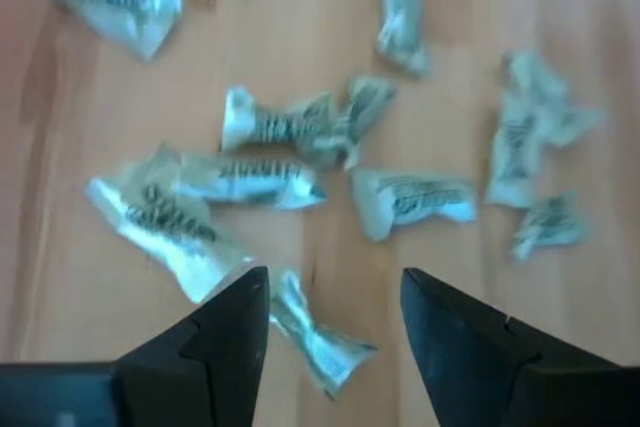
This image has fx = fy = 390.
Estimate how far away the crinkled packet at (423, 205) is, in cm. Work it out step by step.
True size: about 5.2 cm
Endpoints: (357, 205), (474, 205)
Apparent size = 474 - 357 = 117 px
Distance from the camera = focal length * true size / apparent size = 390 * 5.2 / 117 = 17.3 cm
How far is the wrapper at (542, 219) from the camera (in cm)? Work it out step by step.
True size: about 2.1 cm
Endpoints: (537, 203), (552, 244)
Apparent size = sqrt((552 - 537)^2 + (244 - 203)^2) = 44 px
Distance from the camera = focal length * true size / apparent size = 390 * 2.1 / 44 = 18.6 cm
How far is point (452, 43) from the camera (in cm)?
20.0
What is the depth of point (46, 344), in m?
0.128
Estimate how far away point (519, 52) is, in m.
0.211
